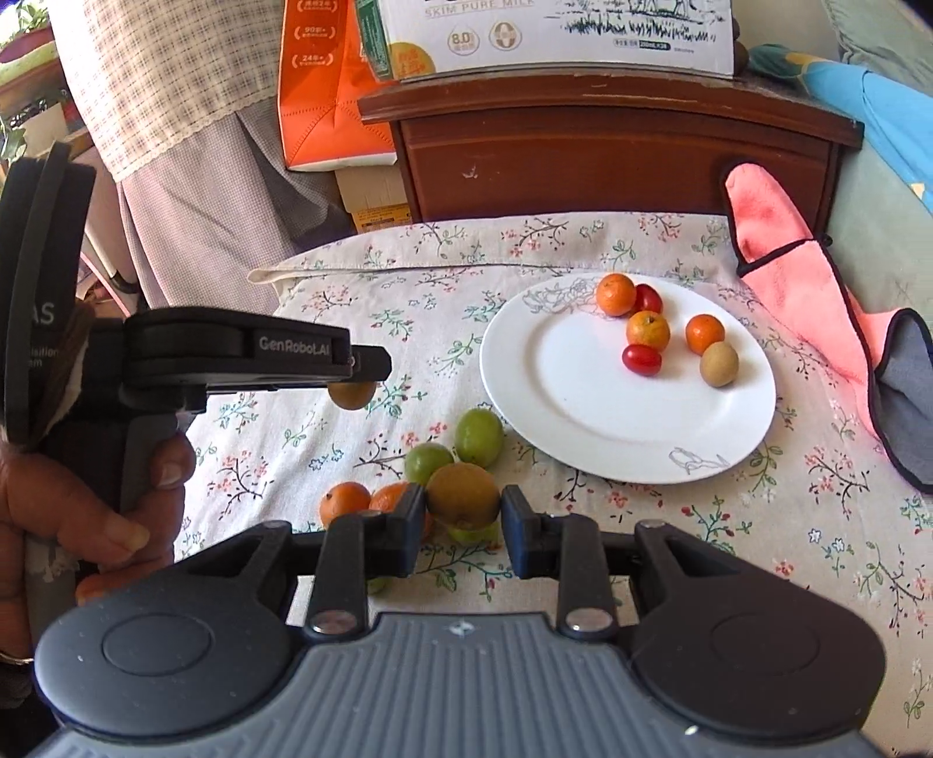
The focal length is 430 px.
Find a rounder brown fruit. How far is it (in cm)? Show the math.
Position in the image: (461, 490)
Opposite edges: (462, 462), (462, 529)
Size in pixels = 529 - 462 = 67 px
Real size ~ 2.2 cm
Depth = focal length * real size / size in pixels = 430 * 2.2 / 67 = 14.1 cm
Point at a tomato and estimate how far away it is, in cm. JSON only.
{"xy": [639, 359], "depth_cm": 26.0}
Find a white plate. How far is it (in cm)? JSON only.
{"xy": [555, 375], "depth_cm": 28.0}
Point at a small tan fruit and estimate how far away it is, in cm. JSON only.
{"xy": [721, 359], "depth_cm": 23.9}
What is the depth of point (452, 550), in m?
0.21
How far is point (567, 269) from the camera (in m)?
0.38
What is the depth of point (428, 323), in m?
0.34
